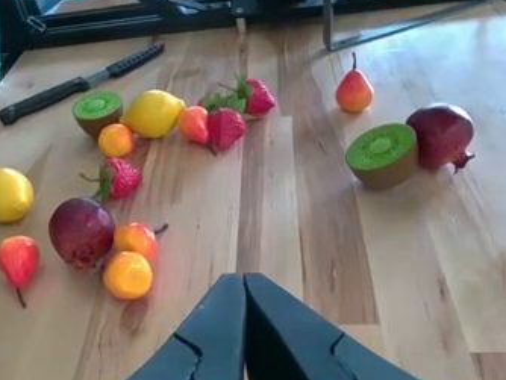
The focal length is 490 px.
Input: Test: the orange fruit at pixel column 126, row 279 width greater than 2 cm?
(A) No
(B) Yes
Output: (B) Yes
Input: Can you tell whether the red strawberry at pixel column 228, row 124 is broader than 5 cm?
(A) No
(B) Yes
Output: (A) No
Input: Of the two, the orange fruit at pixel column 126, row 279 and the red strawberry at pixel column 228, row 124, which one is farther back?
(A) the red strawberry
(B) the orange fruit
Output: (A) the red strawberry
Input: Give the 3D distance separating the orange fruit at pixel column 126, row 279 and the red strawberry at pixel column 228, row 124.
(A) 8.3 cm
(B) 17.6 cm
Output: (B) 17.6 cm
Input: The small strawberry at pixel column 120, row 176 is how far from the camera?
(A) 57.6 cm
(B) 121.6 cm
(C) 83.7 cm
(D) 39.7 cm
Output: (D) 39.7 cm
